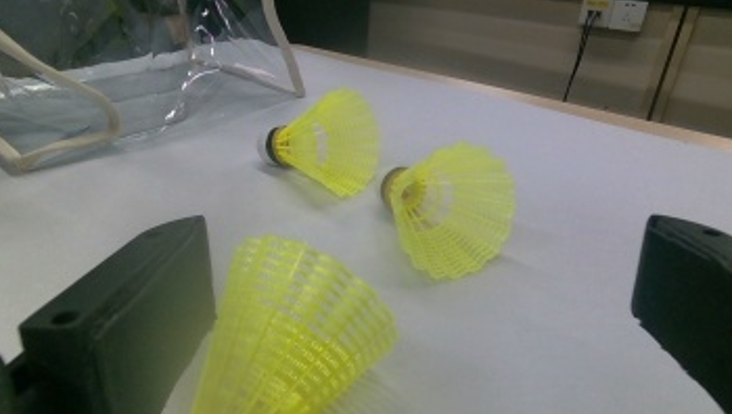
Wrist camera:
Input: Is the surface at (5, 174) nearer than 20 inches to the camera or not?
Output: yes
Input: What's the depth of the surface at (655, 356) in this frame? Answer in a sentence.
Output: The camera is separated from the surface at (655, 356) by 7.0 inches.
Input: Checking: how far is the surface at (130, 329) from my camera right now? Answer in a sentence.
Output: From the lens, the surface at (130, 329) is about 2.6 inches away.
